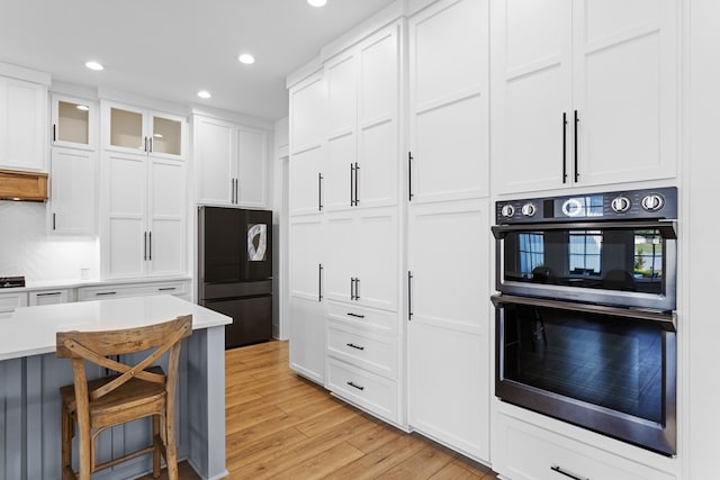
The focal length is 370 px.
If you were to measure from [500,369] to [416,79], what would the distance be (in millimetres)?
1849

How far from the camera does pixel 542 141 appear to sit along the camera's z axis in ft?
6.08

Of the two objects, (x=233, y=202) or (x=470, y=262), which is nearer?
(x=470, y=262)

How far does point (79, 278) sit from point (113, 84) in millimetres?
2167

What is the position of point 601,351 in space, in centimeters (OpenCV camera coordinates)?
(106, 49, 165)

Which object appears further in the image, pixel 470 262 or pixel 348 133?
pixel 348 133

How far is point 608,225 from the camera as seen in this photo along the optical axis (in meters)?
1.60

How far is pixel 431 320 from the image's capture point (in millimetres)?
2365

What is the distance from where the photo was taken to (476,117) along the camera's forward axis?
2137mm

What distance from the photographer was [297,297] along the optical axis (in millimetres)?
3572

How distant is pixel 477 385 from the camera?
2123 millimetres

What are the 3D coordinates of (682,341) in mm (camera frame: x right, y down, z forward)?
(1249, 392, 1452)

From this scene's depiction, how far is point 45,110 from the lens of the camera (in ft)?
12.4

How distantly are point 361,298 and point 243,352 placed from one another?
2.32 meters

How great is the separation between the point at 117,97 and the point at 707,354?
5258 millimetres

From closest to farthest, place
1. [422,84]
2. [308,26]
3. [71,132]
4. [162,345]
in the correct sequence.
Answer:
1. [162,345]
2. [422,84]
3. [308,26]
4. [71,132]

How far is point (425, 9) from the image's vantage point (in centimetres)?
242

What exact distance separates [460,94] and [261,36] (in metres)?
1.79

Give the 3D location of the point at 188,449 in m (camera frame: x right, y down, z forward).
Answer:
(-1.03, 1.25, 2.24)

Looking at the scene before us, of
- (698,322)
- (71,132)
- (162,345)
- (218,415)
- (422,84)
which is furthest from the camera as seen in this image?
(71,132)

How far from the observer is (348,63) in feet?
9.74

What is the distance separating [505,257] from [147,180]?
4126mm
